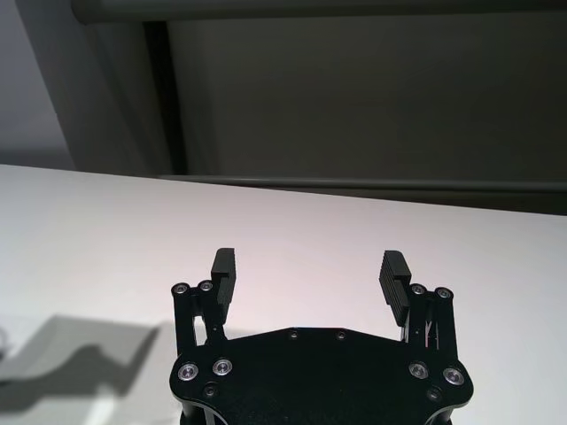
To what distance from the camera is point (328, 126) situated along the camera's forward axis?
90.5cm

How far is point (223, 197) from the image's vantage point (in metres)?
0.47

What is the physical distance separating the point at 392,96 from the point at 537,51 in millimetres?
315

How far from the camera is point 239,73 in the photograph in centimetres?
86.1

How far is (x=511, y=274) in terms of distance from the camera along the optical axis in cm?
32.5

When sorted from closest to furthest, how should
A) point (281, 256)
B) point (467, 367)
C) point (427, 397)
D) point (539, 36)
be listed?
1. point (427, 397)
2. point (467, 367)
3. point (281, 256)
4. point (539, 36)

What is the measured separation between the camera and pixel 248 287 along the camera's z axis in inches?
12.59

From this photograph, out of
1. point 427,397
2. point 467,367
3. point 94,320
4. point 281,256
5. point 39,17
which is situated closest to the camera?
point 427,397

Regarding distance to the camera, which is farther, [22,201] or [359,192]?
[359,192]

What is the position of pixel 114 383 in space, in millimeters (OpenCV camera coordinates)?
(-119, 116, 240)

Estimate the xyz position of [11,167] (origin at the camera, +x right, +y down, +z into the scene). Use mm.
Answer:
(-456, -81, 576)

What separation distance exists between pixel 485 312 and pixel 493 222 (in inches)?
6.00

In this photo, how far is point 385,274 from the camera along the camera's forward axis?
169 millimetres

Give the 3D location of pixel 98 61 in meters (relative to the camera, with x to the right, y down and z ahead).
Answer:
(-0.371, -0.307, 0.686)

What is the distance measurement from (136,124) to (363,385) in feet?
2.88

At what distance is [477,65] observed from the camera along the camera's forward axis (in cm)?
79.0

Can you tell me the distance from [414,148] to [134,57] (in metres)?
0.72

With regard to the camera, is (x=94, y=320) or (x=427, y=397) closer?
(x=427, y=397)

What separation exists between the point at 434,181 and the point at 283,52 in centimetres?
45.9

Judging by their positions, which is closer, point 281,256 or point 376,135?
point 281,256

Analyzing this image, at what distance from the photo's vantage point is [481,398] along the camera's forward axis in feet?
0.73

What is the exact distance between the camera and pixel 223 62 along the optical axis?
851mm

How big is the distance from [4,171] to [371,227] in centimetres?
58.9
